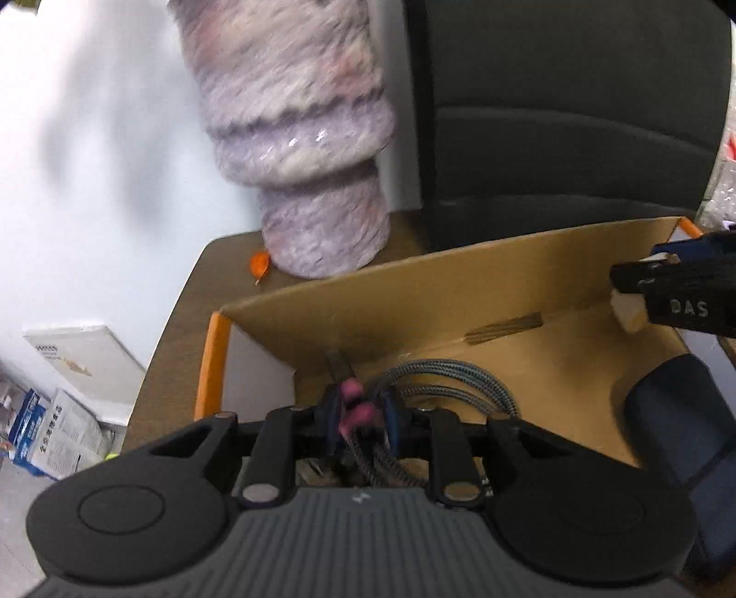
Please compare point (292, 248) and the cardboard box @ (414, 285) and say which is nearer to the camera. The cardboard box @ (414, 285) is the nearer one.
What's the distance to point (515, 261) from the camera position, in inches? It's roughly 7.0 in from the lens.
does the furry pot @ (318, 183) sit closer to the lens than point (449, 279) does nope
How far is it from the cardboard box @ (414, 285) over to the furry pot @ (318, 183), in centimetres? Close to 10.0 cm.
